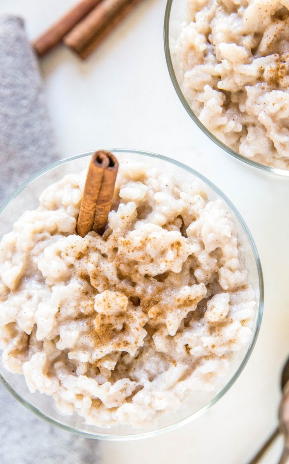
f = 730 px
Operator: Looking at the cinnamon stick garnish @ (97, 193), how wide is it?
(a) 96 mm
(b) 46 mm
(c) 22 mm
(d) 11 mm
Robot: (d) 11 mm
